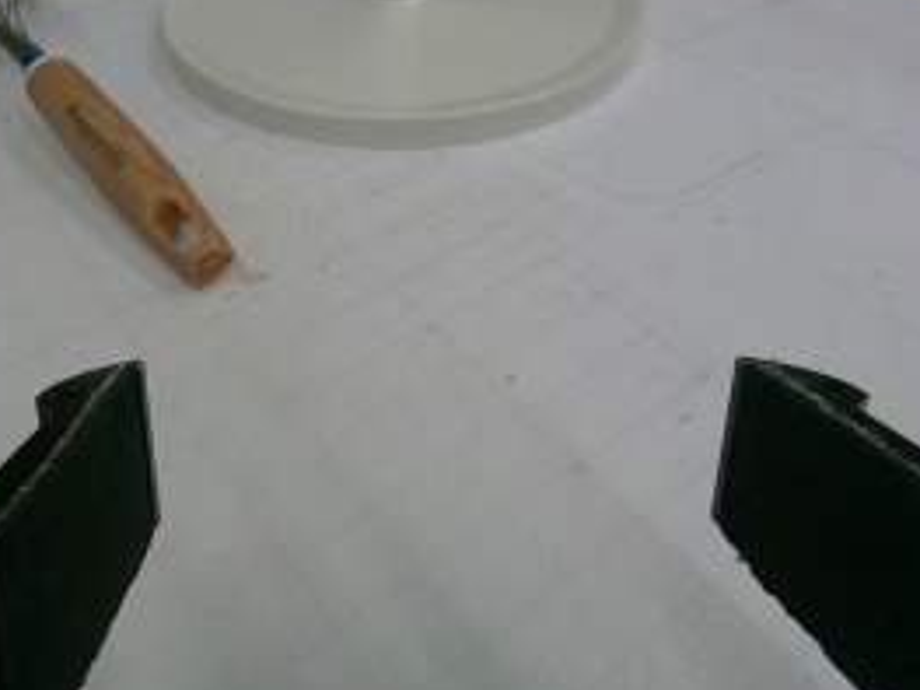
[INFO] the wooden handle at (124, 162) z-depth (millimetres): 240
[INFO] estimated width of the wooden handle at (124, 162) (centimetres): 2.1
